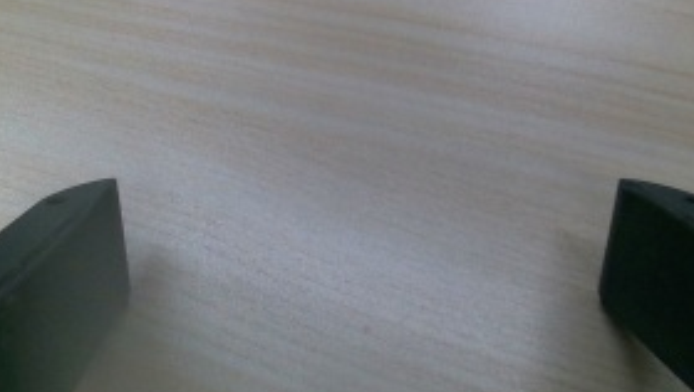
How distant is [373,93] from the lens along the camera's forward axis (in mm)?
119

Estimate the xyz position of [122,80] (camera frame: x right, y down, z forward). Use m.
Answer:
(-0.050, -0.026, 0.117)

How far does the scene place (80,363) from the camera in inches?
2.85

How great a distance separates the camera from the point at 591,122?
11.9 cm

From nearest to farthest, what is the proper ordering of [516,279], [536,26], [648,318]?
[648,318] < [516,279] < [536,26]

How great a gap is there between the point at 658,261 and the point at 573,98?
2.08 inches

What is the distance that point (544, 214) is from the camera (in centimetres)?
10.9

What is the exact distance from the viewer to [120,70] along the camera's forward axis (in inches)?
4.66

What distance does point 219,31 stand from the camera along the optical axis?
0.124m

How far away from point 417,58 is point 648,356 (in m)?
0.074

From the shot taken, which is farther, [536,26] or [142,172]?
[536,26]

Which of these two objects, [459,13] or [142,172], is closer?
[142,172]

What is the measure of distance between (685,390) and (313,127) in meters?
0.083

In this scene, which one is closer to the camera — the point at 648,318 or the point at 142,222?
the point at 648,318

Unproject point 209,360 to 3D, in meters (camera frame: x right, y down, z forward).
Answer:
(-0.024, 0.029, 0.094)

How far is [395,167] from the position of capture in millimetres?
112

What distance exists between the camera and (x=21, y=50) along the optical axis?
119mm

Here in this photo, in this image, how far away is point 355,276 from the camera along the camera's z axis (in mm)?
102

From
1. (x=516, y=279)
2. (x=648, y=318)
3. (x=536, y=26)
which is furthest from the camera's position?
(x=536, y=26)

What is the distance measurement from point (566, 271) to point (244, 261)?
61 mm

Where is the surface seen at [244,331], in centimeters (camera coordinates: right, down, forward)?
(-1.8, 2.4, 9.6)

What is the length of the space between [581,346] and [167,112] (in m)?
0.093
